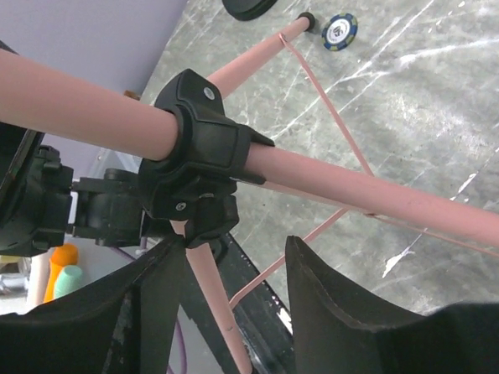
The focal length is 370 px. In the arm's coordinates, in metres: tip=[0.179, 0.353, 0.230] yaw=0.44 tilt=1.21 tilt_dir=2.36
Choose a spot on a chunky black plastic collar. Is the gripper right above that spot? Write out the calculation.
Chunky black plastic collar: at (196, 156)
Spot straight below the gripper: (234, 241)
Error right in the image: about 0.010 m, after correcting for the viewing angle (in raw pixels, the point is left of the landing spot)
Error up in the image: about 0.028 m
Image right, in the arm's axes = (cos(yaw), sin(yaw)) = (cos(0.44), sin(0.44)) = (0.905, 0.426)
Image up, in the arm's axes = (-sin(yaw), cos(yaw)) = (-0.426, 0.905)
Move = error right * image right + error up * image up = 0.010 * (0.905, 0.426) + 0.028 * (-0.426, 0.905) = (-0.003, 0.030) m
Target = tip + move = (0.179, 0.353) + (-0.003, 0.030) = (0.176, 0.383) m
Distance to move = sqrt((-0.003)^2 + 0.030^2) = 0.030 m
Lined up (within 0.02 m)? 0.030 >= 0.02, so no
